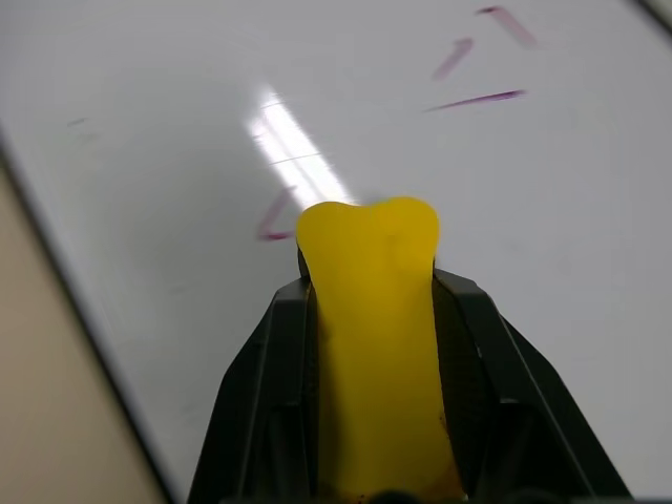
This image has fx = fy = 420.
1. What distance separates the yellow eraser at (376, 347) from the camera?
8.7 centimetres
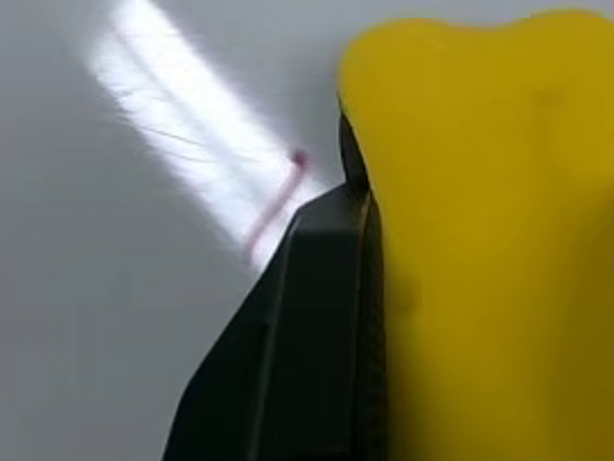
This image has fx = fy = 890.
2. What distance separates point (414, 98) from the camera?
9.5 centimetres
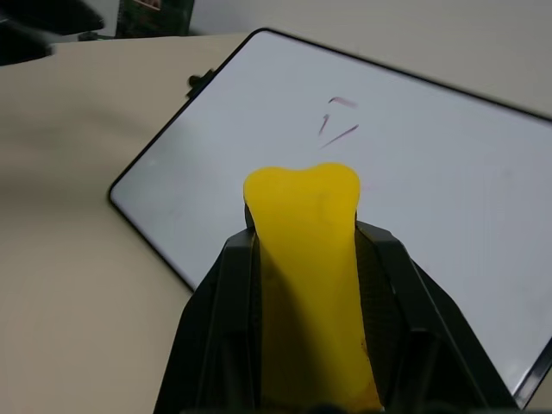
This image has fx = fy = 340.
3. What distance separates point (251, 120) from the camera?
25.2 centimetres
